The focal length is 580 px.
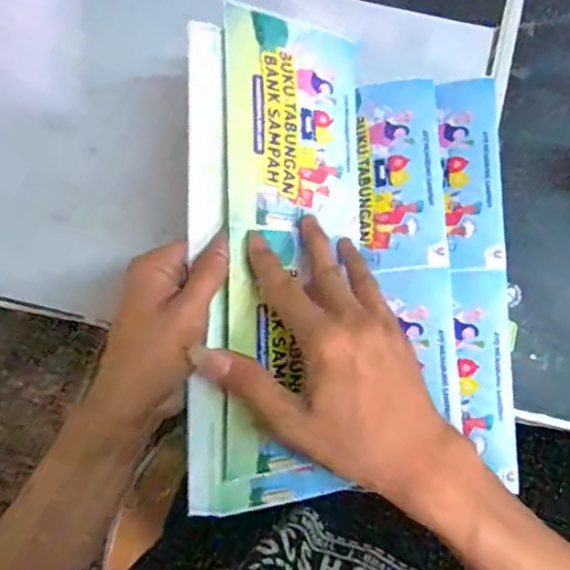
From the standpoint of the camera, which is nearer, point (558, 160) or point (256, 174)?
point (256, 174)

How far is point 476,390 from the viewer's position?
0.404 m

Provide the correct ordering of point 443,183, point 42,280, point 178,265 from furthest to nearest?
point 42,280 → point 443,183 → point 178,265

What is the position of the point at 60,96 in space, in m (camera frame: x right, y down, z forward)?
(-0.195, -0.169, 0.542)

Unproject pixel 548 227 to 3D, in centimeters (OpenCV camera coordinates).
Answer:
(21.9, -4.8, 45.6)

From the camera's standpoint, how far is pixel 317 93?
42.0 cm

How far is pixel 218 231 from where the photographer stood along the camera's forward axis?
382 mm

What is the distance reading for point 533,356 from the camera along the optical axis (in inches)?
17.64

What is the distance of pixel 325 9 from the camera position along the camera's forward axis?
497 millimetres

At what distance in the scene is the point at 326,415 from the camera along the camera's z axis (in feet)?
1.064

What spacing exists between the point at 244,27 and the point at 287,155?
9.2 centimetres

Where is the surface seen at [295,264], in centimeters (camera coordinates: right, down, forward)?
(0.9, -1.5, 39.6)

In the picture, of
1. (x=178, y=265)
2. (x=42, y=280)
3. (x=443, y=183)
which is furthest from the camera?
(x=42, y=280)

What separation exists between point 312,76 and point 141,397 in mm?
244

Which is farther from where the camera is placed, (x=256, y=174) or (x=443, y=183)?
(x=443, y=183)

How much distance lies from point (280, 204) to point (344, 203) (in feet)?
0.179

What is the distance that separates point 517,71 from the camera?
47.5cm

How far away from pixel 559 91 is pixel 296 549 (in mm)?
408

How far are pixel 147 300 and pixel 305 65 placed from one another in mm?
200

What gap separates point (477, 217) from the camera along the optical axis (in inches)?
16.61

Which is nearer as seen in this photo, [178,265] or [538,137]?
[178,265]

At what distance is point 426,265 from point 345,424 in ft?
0.494

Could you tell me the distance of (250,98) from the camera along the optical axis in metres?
0.392
